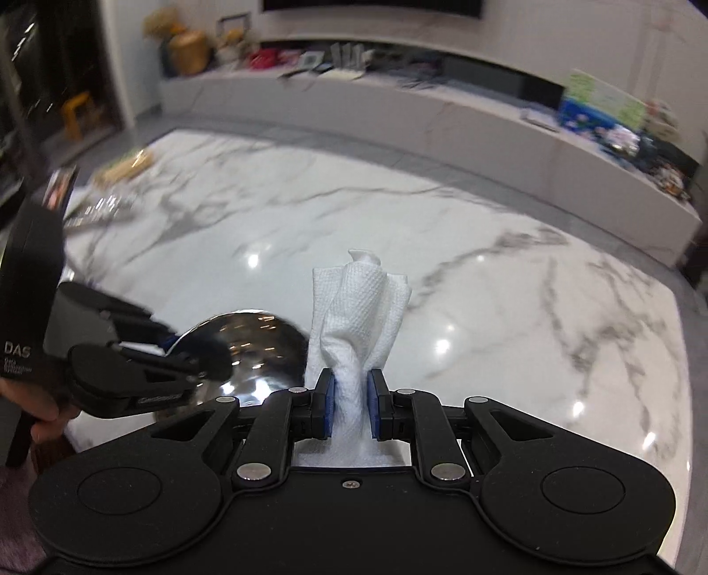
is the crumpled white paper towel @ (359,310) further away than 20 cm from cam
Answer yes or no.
No.
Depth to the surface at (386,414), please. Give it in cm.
Around 9.5 cm.
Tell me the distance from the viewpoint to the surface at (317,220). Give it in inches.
Around 16.3 in.
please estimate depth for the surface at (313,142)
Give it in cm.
Around 144.9 cm.
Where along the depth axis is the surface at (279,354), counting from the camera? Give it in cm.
Around 21.0 cm.
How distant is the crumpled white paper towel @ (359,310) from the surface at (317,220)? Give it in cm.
Around 30.1 cm.
